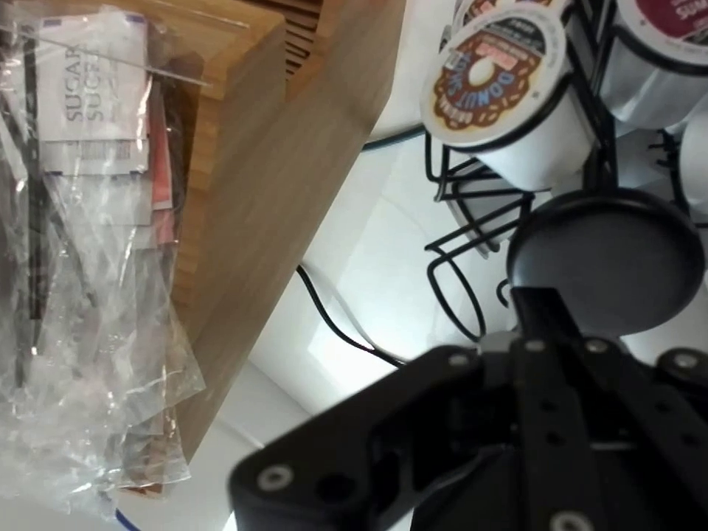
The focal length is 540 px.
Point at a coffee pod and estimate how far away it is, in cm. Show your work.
Position in the image: (501, 111)
Endpoints: (425, 126), (569, 85)
Span in pixels = √((569 − 425)² + (126 − 85)²) = 150 px
Physical span ≈ 4.7 cm
Depth = focal length × physical span ÷ span in pixels = 540 × 4.7 ÷ 150 = 16.9 cm
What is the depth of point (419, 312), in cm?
74.6
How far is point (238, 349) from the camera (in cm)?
29.4
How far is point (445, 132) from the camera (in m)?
0.172
